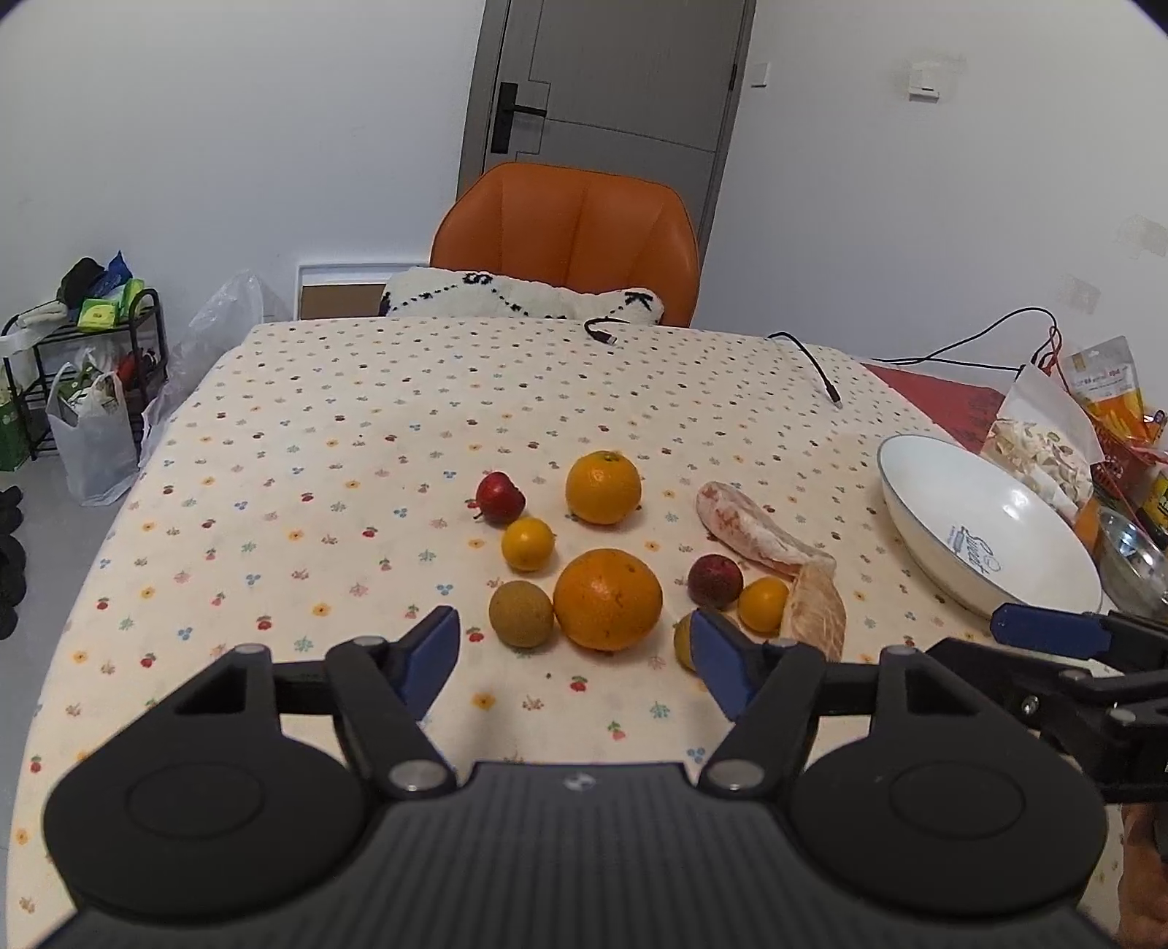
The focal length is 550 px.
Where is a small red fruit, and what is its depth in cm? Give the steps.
Pixel: (501, 497)
Opposite edges: (481, 514), (514, 485)
Size in pixels = sqrt((514 - 481)^2 + (514 - 485)^2) = 44 px
Physical size: about 2.2 cm
Distance = focal length * physical size / size in pixels = 550 * 2.2 / 44 = 27.5 cm
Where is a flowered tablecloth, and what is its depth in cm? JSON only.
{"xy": [329, 453], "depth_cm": 29.8}
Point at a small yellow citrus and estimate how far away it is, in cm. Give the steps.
Pixel: (528, 544)
Opposite edges: (500, 539), (554, 552)
Size in pixels = sqrt((554 - 500)^2 + (552 - 539)^2) = 56 px
Physical size: about 2.4 cm
Distance = focal length * physical size / size in pixels = 550 * 2.4 / 56 = 23.6 cm
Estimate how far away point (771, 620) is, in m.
0.223
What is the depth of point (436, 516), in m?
0.270
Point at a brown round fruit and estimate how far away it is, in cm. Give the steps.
Pixel: (520, 615)
Opposite edges: (521, 580), (521, 650)
Size in pixels = 650 - 580 = 70 px
Physical size: about 2.8 cm
Distance = focal length * physical size / size in pixels = 550 * 2.8 / 70 = 22.0 cm
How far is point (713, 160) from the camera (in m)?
1.615
